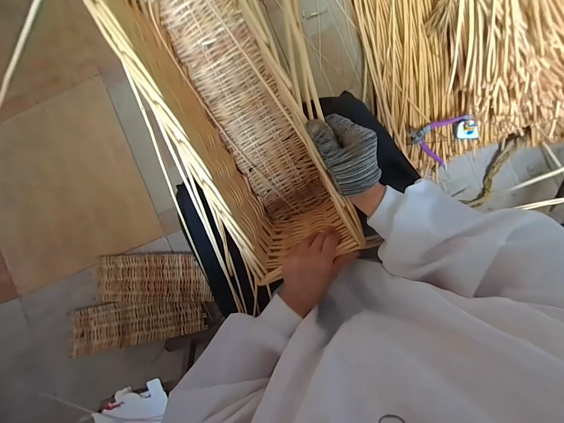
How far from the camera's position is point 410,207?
31.7cm

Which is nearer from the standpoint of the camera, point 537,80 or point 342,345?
point 342,345

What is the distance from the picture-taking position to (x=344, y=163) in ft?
1.041

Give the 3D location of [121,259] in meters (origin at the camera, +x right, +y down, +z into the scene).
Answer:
(-0.568, 0.171, 0.950)

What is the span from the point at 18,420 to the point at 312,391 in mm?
1503

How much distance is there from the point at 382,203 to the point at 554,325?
185 mm

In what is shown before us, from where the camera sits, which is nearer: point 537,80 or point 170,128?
point 170,128

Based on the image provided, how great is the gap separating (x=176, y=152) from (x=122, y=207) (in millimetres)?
786

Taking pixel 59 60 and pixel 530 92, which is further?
pixel 59 60

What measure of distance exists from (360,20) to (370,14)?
0.097 feet

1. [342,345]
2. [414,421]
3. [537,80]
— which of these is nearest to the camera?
[414,421]

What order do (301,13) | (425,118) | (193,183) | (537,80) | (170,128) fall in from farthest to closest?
(301,13)
(425,118)
(537,80)
(193,183)
(170,128)

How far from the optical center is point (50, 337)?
111.4 cm

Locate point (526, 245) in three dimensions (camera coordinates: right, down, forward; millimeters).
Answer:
(255, 35, 280)

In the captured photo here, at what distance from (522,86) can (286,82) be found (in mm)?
655

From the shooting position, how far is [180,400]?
35.1cm

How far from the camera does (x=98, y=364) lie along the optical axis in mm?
965

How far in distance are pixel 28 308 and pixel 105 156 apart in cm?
60.3

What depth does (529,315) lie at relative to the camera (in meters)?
0.210

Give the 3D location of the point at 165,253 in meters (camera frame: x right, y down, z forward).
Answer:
(-0.398, 0.144, 0.917)

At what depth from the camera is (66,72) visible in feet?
3.378

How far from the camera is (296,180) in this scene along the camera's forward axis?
56.7 centimetres

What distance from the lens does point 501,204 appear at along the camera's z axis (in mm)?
827
